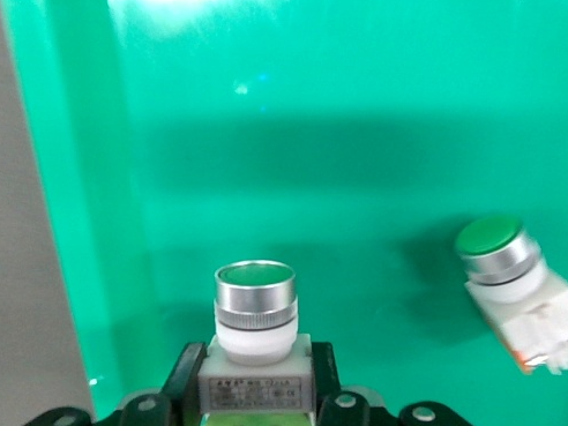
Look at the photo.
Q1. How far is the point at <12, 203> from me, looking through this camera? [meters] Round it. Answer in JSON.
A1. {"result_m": 0.19}

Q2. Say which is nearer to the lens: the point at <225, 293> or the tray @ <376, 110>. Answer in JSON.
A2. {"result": "point at <225, 293>"}

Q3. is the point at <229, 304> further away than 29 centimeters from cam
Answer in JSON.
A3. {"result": false}

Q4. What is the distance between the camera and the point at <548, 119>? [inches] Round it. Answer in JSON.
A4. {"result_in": 7}

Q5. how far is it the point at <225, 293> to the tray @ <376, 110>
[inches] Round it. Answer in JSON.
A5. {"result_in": 4}

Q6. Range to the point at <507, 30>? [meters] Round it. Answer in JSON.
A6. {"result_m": 0.17}

